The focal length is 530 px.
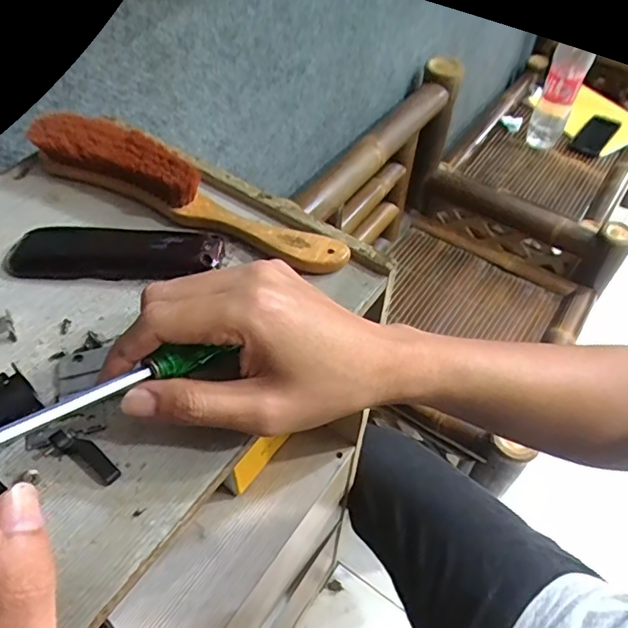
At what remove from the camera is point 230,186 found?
403 millimetres

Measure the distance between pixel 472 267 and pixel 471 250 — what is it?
44 mm

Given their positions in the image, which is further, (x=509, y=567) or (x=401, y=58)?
(x=401, y=58)

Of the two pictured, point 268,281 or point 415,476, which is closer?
point 268,281

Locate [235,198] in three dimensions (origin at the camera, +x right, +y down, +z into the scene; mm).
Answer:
(-60, -88, 400)

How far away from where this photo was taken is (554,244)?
1.160 meters

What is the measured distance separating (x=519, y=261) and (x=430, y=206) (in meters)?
0.238

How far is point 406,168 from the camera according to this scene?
1024mm

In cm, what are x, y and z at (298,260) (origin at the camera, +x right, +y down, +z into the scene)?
(-1.1, -3.6, 35.6)

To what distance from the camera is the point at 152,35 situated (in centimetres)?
51.1

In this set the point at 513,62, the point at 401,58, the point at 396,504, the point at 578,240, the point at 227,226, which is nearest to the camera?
the point at 227,226

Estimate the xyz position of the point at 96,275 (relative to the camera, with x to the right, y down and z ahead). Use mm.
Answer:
(-147, -26, 357)

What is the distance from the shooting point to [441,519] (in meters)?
0.607

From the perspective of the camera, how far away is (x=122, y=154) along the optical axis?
0.379 m

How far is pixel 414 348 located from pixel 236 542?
329mm

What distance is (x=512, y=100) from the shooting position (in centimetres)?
136.7

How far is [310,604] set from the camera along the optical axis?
3.405 ft

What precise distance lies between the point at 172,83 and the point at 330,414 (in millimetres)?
441

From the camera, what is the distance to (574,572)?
21.30 inches

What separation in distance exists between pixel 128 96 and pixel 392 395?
41.6 centimetres

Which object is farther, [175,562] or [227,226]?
[175,562]

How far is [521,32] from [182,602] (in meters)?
1.310

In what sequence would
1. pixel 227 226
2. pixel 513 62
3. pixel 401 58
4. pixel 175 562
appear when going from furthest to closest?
pixel 513 62
pixel 401 58
pixel 175 562
pixel 227 226
